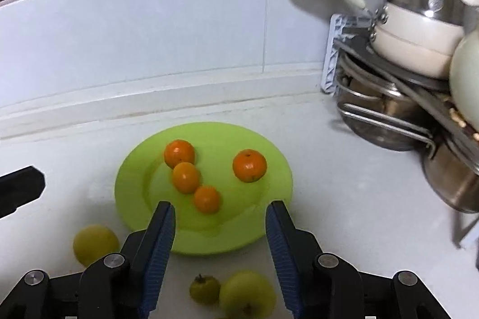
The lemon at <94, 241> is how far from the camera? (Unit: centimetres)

23.8

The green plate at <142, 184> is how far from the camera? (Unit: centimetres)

34.1

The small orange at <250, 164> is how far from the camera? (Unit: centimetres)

33.3

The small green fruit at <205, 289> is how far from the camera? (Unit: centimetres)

22.0

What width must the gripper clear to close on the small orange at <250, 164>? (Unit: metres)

0.041

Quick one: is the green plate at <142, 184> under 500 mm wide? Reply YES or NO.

YES.

